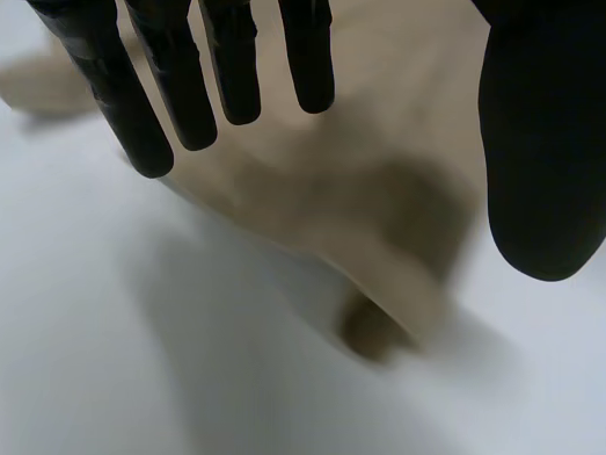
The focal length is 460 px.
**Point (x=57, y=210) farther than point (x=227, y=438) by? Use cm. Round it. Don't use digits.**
Ten centimetres.

